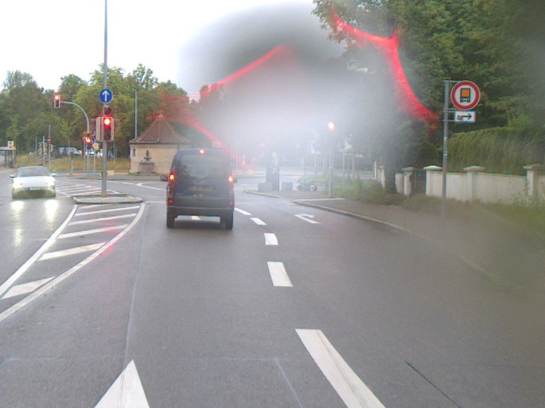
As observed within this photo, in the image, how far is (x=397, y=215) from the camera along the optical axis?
26546 mm

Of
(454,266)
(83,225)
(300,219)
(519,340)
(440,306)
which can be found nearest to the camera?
(519,340)

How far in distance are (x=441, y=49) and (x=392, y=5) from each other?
3391 mm

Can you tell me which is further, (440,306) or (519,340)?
(440,306)

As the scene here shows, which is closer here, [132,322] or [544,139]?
[132,322]

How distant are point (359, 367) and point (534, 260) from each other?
552cm

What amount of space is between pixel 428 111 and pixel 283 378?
1037 inches

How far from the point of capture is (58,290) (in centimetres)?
1071

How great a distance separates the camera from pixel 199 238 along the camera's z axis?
18340 millimetres

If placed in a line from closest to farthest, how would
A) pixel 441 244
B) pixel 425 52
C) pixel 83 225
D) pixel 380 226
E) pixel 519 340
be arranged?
pixel 519 340, pixel 441 244, pixel 83 225, pixel 380 226, pixel 425 52

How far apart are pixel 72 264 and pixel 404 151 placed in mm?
24288

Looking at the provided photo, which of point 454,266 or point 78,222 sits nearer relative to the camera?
point 454,266

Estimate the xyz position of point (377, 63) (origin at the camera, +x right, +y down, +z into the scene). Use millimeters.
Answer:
(3660, -4733, 31771)

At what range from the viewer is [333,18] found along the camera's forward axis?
32239 mm

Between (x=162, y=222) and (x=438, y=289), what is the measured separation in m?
12.2

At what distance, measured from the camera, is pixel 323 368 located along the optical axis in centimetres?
684

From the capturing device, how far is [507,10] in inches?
874

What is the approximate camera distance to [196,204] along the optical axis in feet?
67.9

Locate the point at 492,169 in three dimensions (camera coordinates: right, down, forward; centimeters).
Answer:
(618, -96, 2600)

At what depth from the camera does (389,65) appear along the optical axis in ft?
104

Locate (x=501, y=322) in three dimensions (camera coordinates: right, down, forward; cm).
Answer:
(228, 112, 927)

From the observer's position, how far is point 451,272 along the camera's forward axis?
13563mm

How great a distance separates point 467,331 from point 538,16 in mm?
15656
